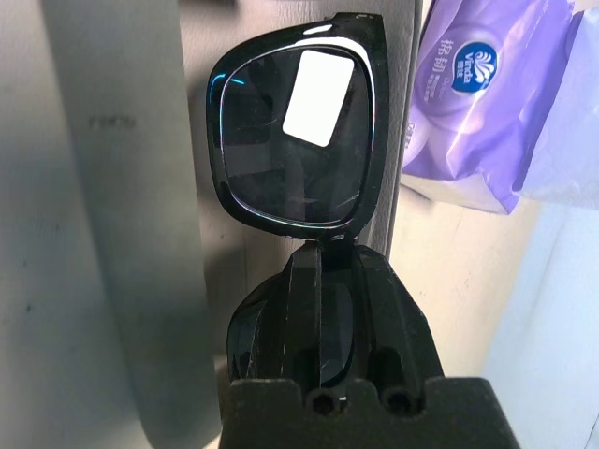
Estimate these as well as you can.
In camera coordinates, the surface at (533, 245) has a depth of 93 cm.
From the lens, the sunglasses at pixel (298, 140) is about 10 cm away.
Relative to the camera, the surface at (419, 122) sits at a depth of 20 cm.
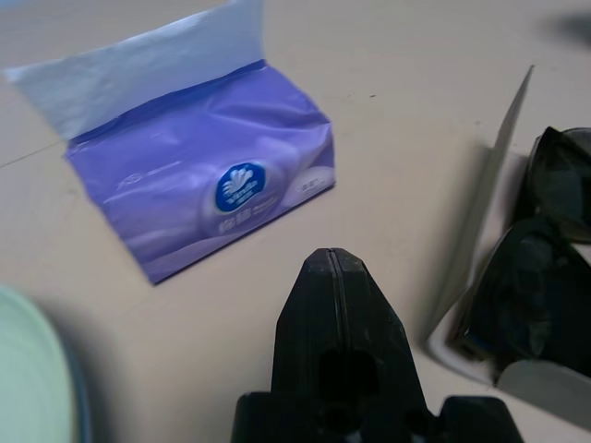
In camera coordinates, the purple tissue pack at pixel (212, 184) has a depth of 16 cm.
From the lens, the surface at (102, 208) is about 14 cm away.
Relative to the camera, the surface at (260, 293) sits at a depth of 17 cm.
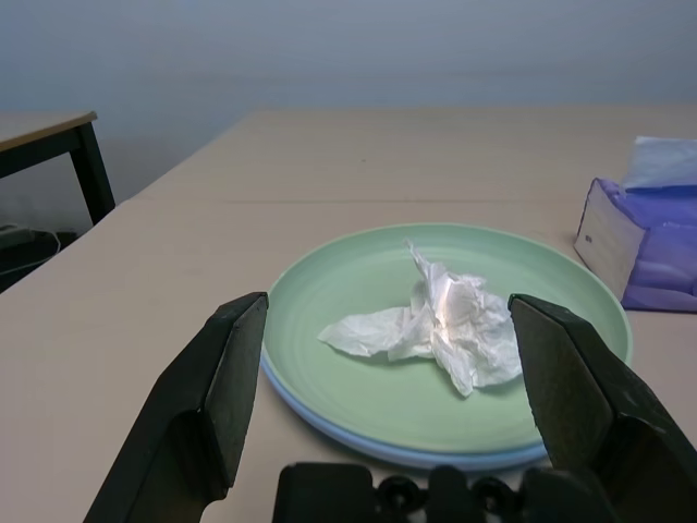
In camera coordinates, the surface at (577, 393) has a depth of 9 cm.
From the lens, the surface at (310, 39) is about 125 cm away.
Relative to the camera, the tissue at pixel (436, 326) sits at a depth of 21 cm.
